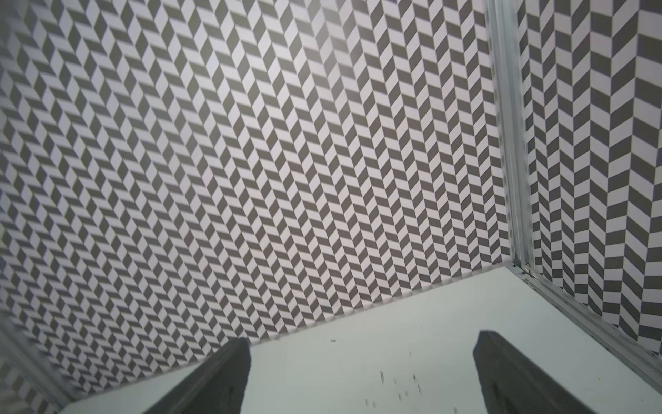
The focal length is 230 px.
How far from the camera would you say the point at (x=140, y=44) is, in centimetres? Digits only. 37.7
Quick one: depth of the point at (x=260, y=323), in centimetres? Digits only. 54.3
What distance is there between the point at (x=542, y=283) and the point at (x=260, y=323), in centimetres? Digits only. 60.0
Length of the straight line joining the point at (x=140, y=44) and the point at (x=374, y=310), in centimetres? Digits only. 61.2
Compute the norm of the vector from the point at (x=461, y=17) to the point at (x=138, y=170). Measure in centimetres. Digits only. 63.7
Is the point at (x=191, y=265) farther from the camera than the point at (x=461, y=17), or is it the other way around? point at (x=191, y=265)
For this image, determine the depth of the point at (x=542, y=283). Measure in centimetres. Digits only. 44.6
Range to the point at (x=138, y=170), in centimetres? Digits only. 43.9
